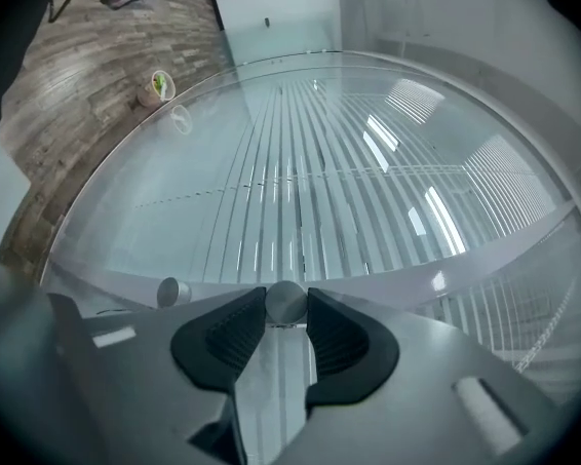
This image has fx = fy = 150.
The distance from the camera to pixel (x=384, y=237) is 6 inches.
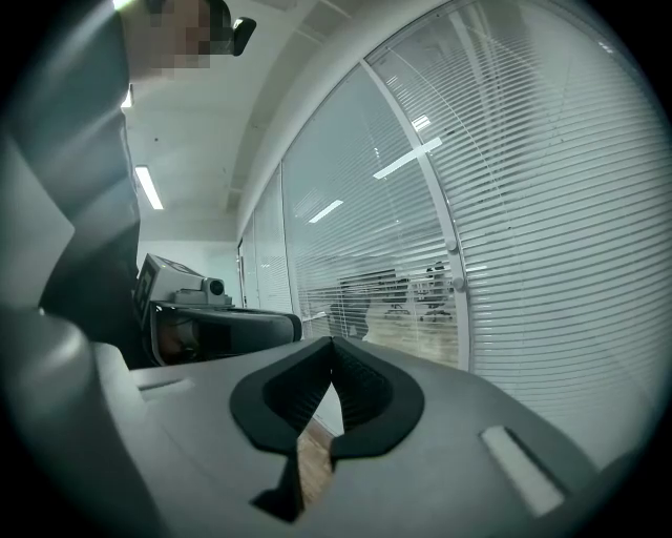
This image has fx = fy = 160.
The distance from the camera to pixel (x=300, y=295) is 40 inches.
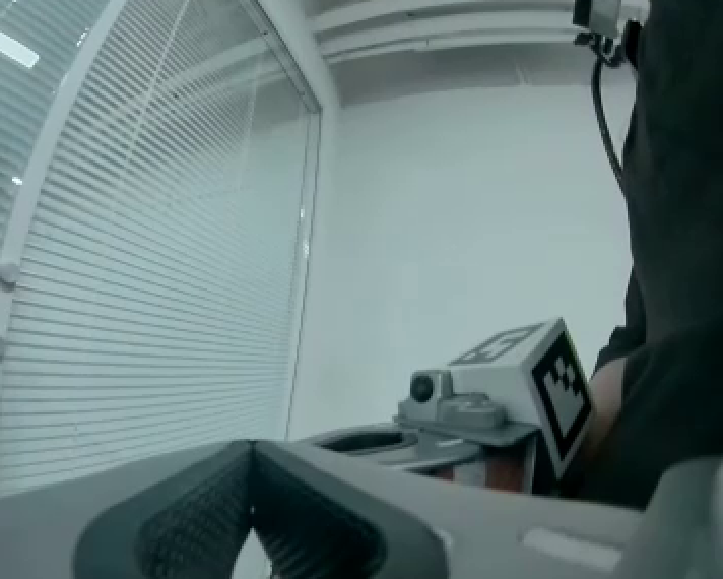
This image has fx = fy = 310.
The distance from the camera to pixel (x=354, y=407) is 42 inches.
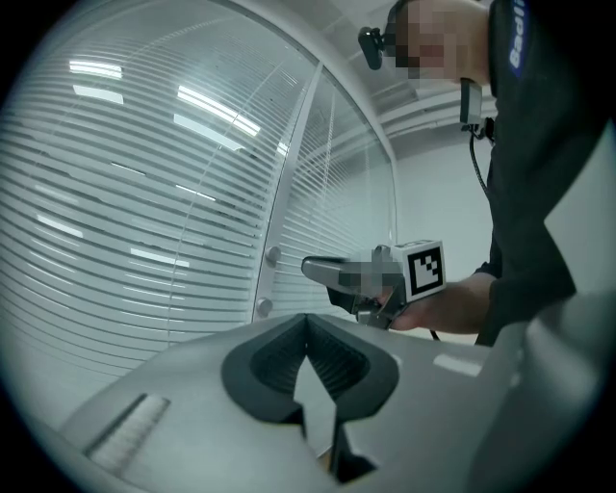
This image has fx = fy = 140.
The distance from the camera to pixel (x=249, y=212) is 11 inches.
